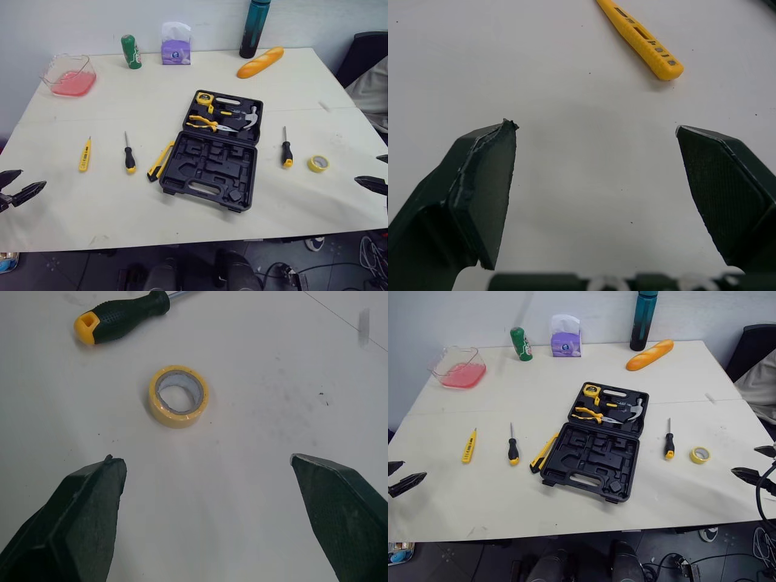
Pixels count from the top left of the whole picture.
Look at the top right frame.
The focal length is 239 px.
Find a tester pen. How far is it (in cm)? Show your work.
Pixel: (642, 41)
Endpoints: (630, 46), (646, 29)
Size in pixels = √((646 − 630)² + (46 − 29)²) = 23 px
Actual size ≈ 1.8 cm
Distance = focal length × actual size ÷ size in pixels = 239 × 1.8 ÷ 23 = 18.7 cm
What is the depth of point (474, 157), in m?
0.063
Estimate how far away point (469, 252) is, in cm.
6.1
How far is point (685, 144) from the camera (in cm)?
9.3
